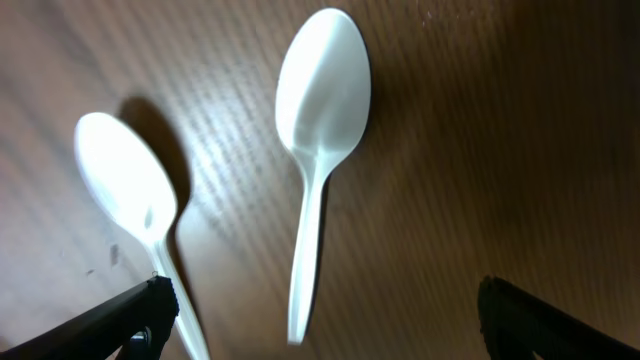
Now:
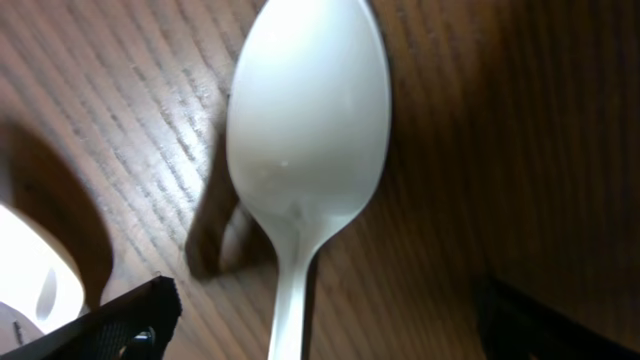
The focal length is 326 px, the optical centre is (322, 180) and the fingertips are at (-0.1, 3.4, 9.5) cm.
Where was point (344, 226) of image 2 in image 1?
[342, 161]
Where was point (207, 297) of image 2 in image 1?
[252, 219]
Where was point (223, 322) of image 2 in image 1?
[262, 239]
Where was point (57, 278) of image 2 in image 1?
[153, 206]
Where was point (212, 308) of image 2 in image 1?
[255, 227]
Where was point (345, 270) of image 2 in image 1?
[345, 195]
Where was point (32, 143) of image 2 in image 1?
[149, 110]
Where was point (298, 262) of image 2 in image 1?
[314, 188]
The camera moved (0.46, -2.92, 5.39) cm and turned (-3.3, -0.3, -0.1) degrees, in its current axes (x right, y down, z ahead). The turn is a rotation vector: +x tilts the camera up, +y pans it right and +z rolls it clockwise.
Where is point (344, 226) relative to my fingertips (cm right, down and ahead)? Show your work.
In image 1: (342, 161)
Lens distortion: small
Corrected for the turn = (342, 161) rotated by (3.3, 0.3, 0.1) degrees = (344, 142)
Parallax in y = 142 - 226 = -84 px
Pixels from centre = 142 - 180 = -38 px
Depth = (focal length * move down - pixels from centre * move ahead) / parallax = (326 * (-2.92) - (-38) * 5.39) / (-84) = (-951.92 - (-204.82)) / (-84) = -747.1 / (-84) = 8.9 cm
Right of the camera = (x - centre x) * depth / focal length = (344 - 322) * 8.9 / 326 = 0.6 cm
Down from the camera = (y - centre y) * depth / focal length = (226 - 180) * 8.9 / 326 = 1.3 cm
From the fingertips = (right, down, depth) - fingertips = (0.6, 1.3, 8.9) - (-0.1, 3.4, 9.5) = (0.7, -2.1, -0.6) cm
Would closing now pinch that exact spot? no
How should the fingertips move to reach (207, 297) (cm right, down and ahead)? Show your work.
In image 1: (252, 219)
Lens distortion: small
Corrected for the turn = (252, 219) rotated by (3.3, 0.3, 0.1) degrees = (254, 200)
Parallax in y = 200 - 297 = -97 px
Pixels from centre = 200 - 180 = 20 px
Depth = (focal length * move down - pixels from centre * move ahead) / parallax = (326 * (-2.92) - 20 * 5.39) / (-97) = (-951.92 - 107.8) / (-97) = -1059.72 / (-97) = 10.9 cm
Right of the camera = (x - centre x) * depth / focal length = (207 - 322) * 10.9 / 326 = -3.8 cm
Down from the camera = (y - centre y) * depth / focal length = (297 - 180) * 10.9 / 326 = 3.9 cm
From the fingertips = (right, down, depth) - fingertips = (-3.8, 3.9, 10.9) - (-0.1, 3.4, 9.5) = (-3.7, 0.5, 1.4) cm
Would closing now pinch that exact spot? maybe
